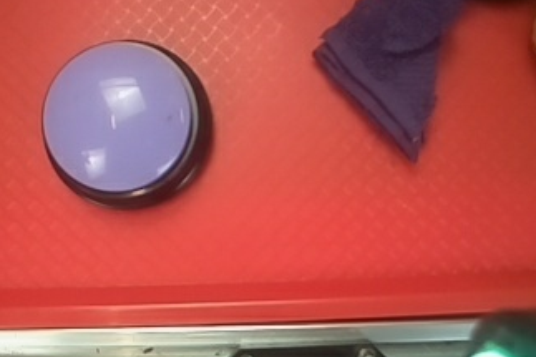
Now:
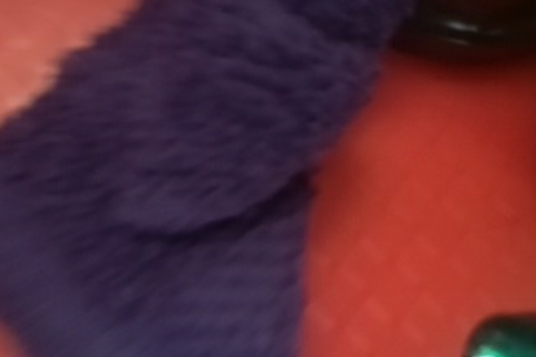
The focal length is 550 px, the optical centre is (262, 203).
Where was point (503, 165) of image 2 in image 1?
[512, 42]
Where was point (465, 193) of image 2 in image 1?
[495, 52]
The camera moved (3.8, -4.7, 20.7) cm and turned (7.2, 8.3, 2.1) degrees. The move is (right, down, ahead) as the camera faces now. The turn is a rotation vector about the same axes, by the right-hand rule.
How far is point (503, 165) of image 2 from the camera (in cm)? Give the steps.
Same point in image 1: (512, 42)
Lens distortion: too large to triangulate
Depth by eye ≈ 11.8 cm
